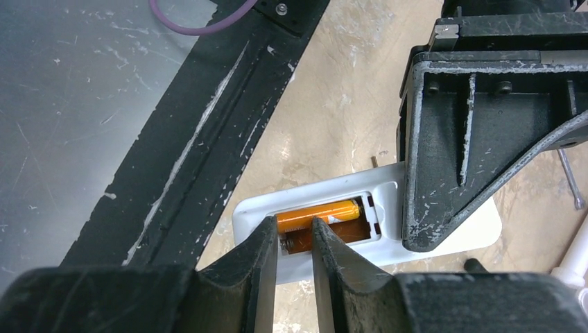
Q1. The gripper must shift which way to line up with the orange battery near (x=338, y=211), left or right?
A1. Right.

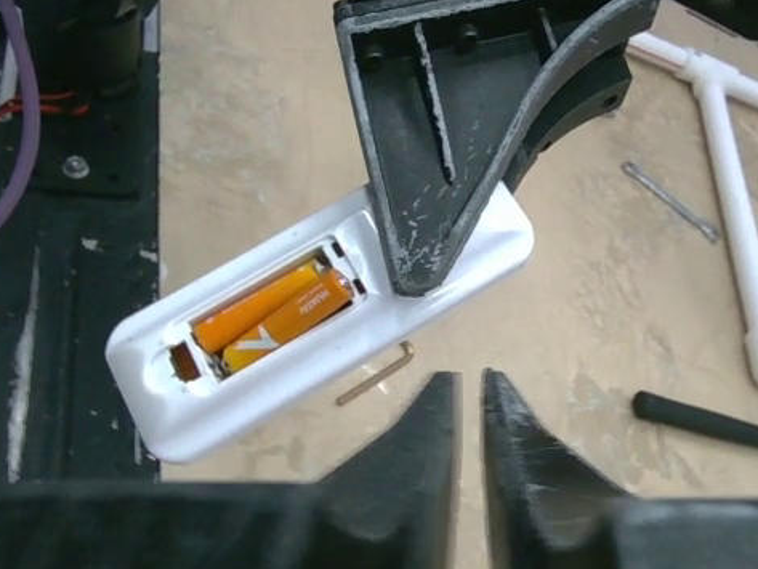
Q2. The gripper must shift which way to line up with the orange battery near (x=319, y=302), left or right?
A2. Left.

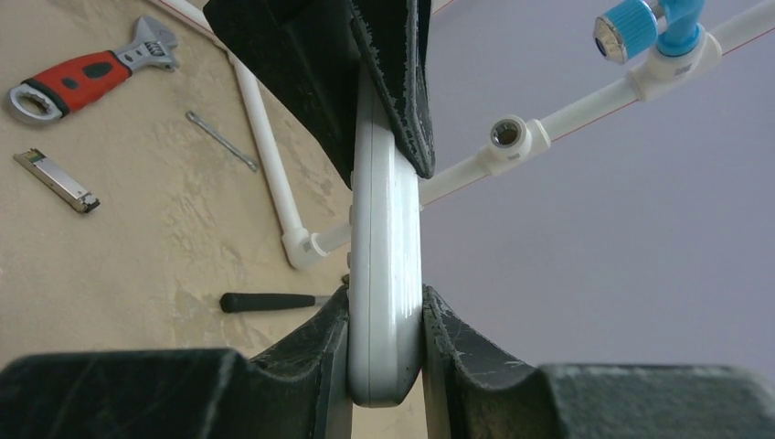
Q3. The gripper must shift which way to line up with the black ribbed handle near (x=238, y=302), left or right?
A3. Left.

